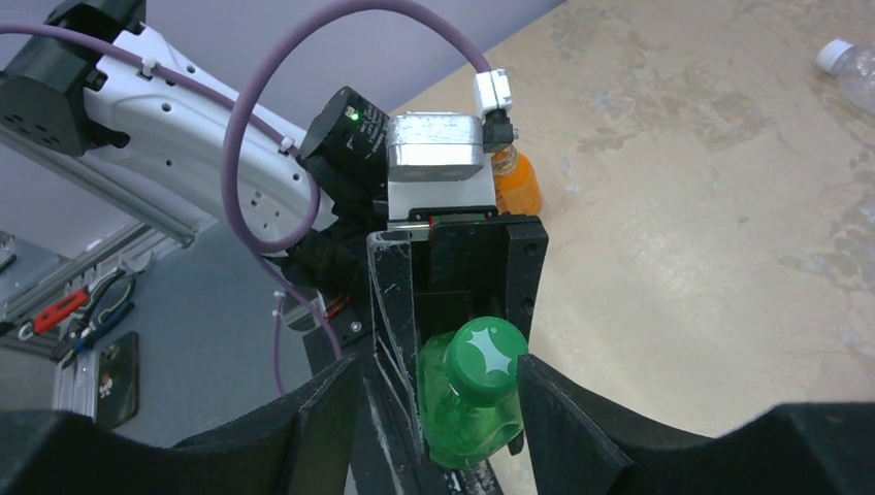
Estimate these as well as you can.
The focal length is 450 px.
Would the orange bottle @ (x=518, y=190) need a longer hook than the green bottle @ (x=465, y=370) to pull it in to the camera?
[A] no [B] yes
B
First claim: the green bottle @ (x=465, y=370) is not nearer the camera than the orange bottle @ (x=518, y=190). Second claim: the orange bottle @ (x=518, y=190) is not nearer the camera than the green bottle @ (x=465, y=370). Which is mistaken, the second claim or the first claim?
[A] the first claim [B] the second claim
A
